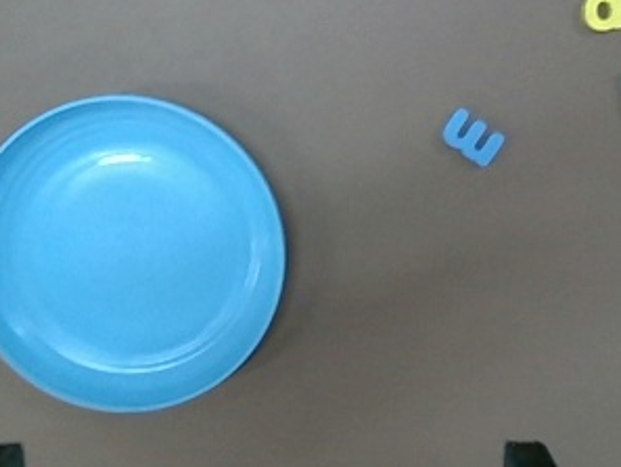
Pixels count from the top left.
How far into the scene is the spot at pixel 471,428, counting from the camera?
55.2 cm

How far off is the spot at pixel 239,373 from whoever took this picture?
54.2 cm

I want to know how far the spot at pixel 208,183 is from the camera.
50.8 cm

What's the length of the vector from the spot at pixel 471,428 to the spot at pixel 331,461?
9.6 cm

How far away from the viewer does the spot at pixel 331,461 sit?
55.5 cm

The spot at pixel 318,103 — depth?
50.7 cm

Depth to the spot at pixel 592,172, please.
51.9 cm

